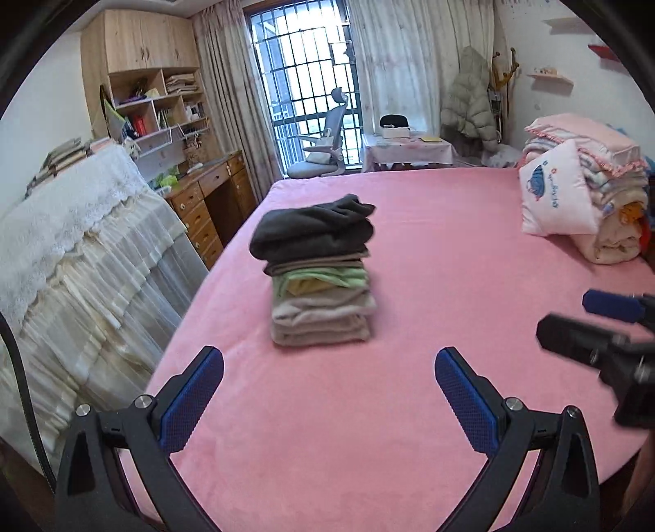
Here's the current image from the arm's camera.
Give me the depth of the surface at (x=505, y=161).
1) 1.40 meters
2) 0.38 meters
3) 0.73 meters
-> 1)
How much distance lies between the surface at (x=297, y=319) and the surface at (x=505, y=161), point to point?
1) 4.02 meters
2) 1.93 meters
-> 2)
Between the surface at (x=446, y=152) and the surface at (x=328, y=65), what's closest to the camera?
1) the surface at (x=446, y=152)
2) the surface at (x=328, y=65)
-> 1)
